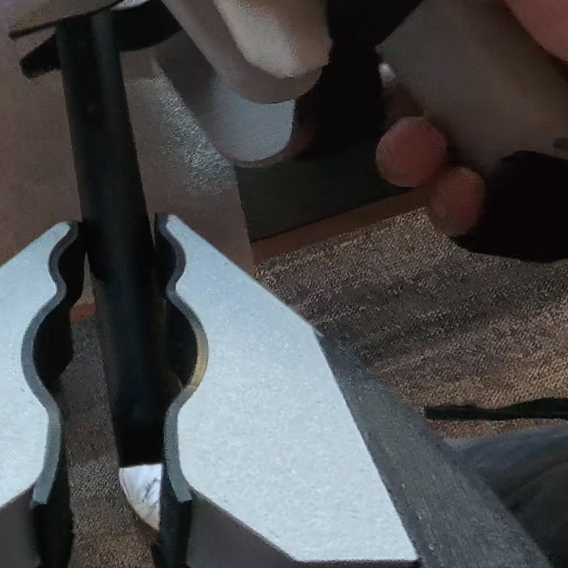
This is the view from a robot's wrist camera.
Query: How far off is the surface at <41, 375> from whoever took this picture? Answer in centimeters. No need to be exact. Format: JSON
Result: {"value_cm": 9}
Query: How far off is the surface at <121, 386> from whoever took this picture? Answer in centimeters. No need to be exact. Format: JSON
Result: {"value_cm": 13}
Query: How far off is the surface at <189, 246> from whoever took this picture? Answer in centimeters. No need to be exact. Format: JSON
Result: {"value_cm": 12}
